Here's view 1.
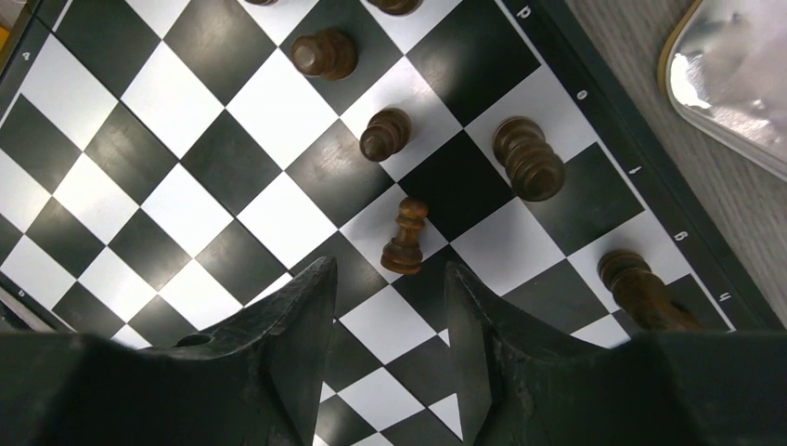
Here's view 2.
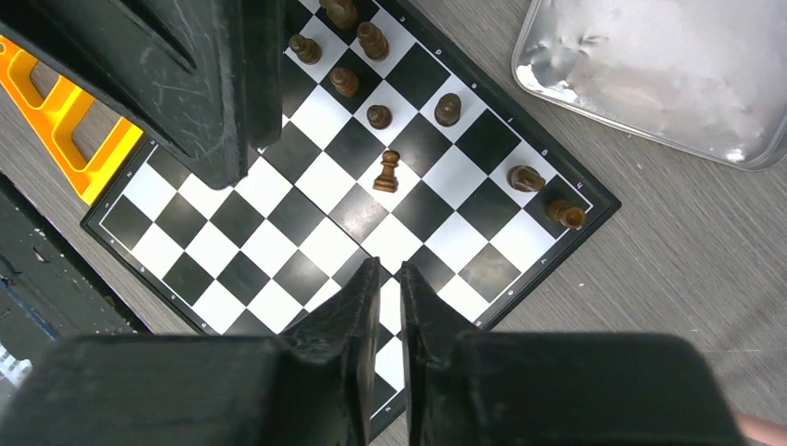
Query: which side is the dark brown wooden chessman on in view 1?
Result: right
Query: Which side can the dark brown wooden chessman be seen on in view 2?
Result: right
